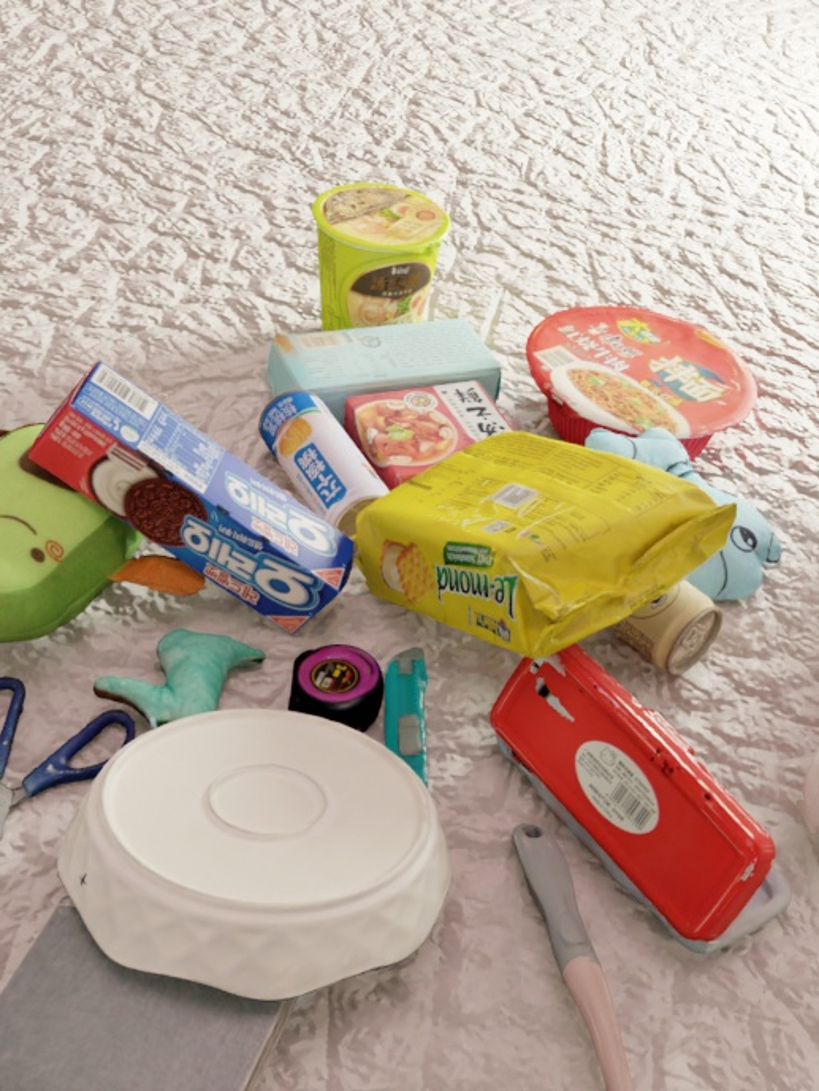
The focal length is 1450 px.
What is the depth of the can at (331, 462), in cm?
105.2
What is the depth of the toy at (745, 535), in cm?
106.4
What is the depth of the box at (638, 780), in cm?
86.1
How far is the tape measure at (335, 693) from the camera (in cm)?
89.2
